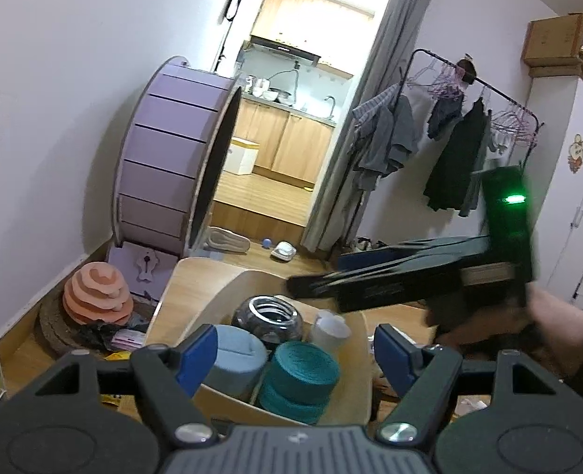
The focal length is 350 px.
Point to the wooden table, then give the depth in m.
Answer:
(188, 281), 0.441 m

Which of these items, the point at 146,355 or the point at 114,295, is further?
the point at 114,295

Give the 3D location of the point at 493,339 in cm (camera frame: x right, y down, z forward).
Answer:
(14.1, 7.0, 20.8)

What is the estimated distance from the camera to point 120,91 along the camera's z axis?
1.042 m

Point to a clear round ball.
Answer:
(268, 316)

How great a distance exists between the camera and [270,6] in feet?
10.791

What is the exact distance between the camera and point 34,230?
2.482 feet

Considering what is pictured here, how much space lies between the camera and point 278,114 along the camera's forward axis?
345.0cm

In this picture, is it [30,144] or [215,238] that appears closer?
[30,144]

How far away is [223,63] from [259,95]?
0.916 metres

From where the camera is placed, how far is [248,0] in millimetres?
2491

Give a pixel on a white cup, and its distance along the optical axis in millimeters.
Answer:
[330, 329], 295 millimeters

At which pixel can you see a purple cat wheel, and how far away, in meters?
(174, 159), 1.002 meters

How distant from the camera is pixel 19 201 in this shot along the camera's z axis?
655 millimetres

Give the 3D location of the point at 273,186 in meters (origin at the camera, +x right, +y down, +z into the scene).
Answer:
(-0.166, -0.460, 3.202)

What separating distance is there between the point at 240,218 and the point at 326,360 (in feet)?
6.720

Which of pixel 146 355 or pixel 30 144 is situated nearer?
pixel 146 355

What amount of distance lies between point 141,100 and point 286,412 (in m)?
1.042

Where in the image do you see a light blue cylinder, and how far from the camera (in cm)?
[237, 356], 21.0 cm

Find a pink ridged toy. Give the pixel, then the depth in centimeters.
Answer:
(98, 295), 88.4 centimeters

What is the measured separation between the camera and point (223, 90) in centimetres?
106.6

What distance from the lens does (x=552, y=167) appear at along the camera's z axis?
1.714 m

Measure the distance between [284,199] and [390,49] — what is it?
148.2 cm
